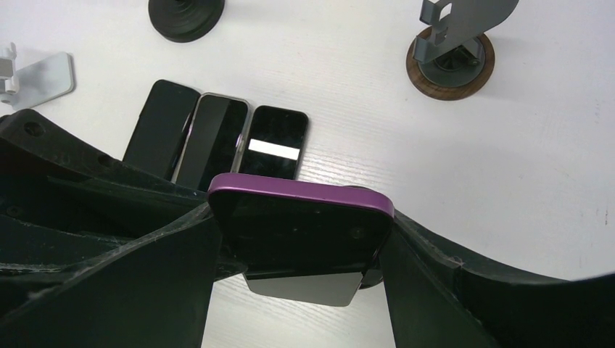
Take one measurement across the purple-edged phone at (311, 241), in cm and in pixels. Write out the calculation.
Physical span: about 6.6 cm
Endpoints: (222, 231), (378, 250)
Span in the image = sqrt((378 - 222)^2 + (250 - 231)^2) = 157 px
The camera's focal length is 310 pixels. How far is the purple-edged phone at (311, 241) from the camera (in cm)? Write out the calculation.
Distance from the camera = focal length * physical span / span in the image = 310 * 6.6 / 157 = 13.0 cm
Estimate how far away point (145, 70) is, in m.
0.44
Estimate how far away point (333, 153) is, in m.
0.37
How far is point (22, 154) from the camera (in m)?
0.14
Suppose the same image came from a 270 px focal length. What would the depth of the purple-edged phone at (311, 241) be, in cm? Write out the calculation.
Distance from the camera = focal length * physical span / span in the image = 270 * 6.6 / 157 = 11.4 cm
